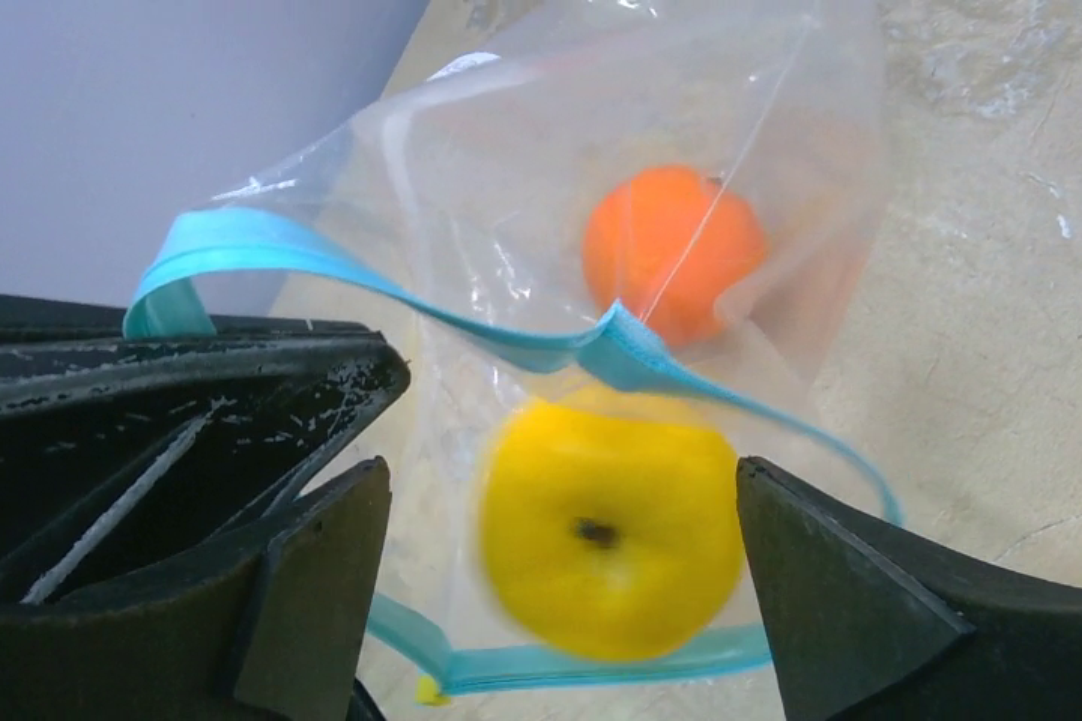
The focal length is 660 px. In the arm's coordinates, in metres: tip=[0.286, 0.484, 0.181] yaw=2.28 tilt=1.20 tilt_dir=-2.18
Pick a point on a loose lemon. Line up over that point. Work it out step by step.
Loose lemon: at (606, 549)
Where the gripper would land: (576, 488)
Gap right in the image ≈ 0.001 m
Gap up in the image ≈ -0.014 m
Image right, in the arm's axes = (cos(yaw), sin(yaw)) = (cos(2.28), sin(2.28)) = (-0.651, 0.759)
Image up, in the arm's axes = (-sin(yaw), cos(yaw)) = (-0.759, -0.651)
Move = gap right · image right + gap up · image up = 0.001 · (-0.651, 0.759) + (-0.014) · (-0.759, -0.651) = (0.010, 0.010) m
Target = tip + move = (0.286, 0.484) + (0.010, 0.010) = (0.296, 0.494) m
Length of the move = √(0.010² + 0.010²) = 0.014 m
Lined up to begin with (within 0.02 m)? 0.014 < 0.02, so yes
